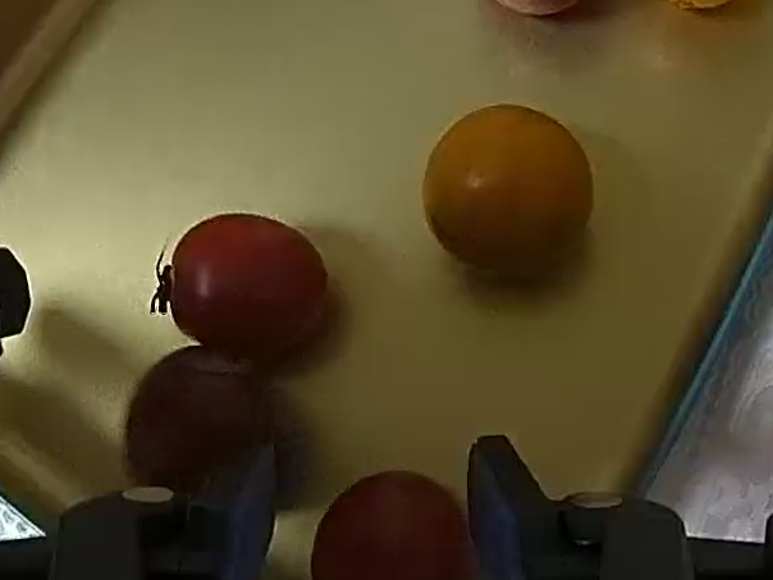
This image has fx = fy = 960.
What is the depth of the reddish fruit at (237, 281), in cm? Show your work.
Actual size ≈ 3.8 cm
Edges: (173, 249), (323, 324)
Apparent size = √((323 − 173)² + (324 − 249)²) = 168 px
Distance from the camera = focal length × actual size ÷ apparent size = 960 × 3.8 ÷ 168 = 21.7 cm
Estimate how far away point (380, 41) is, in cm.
25.2
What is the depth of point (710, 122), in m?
0.225
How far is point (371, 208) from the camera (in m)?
0.237
